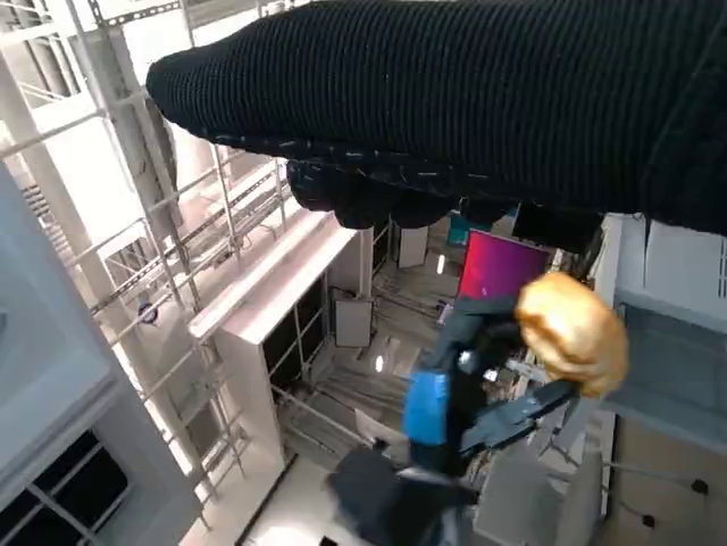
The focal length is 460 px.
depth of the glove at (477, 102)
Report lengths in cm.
Its depth is about 7.0 centimeters.
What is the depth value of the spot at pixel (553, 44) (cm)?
6.6 centimeters.
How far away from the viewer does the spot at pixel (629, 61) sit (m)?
Depth: 0.062 meters.
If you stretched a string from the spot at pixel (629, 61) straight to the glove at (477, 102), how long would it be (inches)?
About 0.8 inches apart.
